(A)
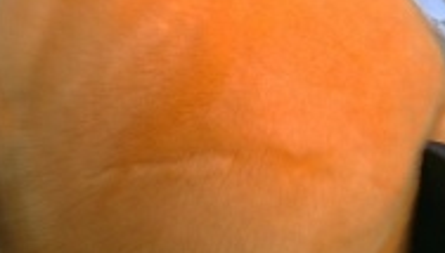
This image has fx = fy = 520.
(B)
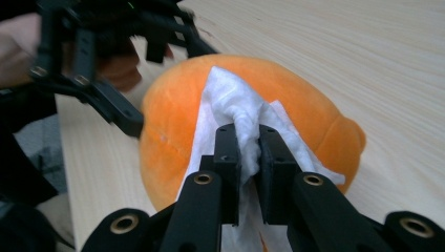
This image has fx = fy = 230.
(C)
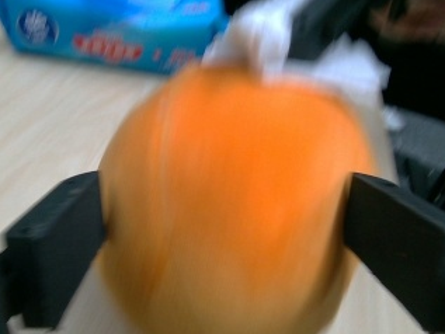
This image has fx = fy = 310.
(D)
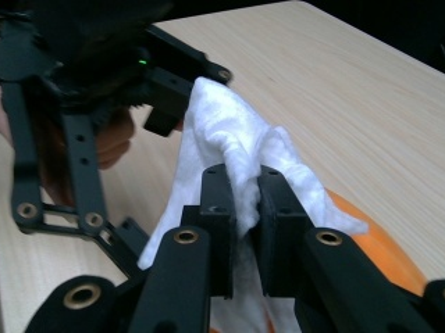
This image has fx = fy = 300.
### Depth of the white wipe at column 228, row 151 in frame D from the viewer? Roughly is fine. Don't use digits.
ten centimetres

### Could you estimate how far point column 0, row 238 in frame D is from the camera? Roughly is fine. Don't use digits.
twenty-two centimetres

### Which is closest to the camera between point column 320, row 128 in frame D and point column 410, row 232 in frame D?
point column 410, row 232 in frame D

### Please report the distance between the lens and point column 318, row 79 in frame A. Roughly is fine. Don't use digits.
eight centimetres

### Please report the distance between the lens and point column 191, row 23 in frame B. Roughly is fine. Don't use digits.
twenty-one centimetres

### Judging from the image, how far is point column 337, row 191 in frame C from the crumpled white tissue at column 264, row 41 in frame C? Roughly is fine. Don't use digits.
five centimetres

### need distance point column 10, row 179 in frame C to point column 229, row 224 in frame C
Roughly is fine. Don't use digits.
seventeen centimetres

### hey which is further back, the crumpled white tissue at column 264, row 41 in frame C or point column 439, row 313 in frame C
the crumpled white tissue at column 264, row 41 in frame C

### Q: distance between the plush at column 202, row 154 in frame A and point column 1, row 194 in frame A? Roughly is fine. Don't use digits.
three centimetres

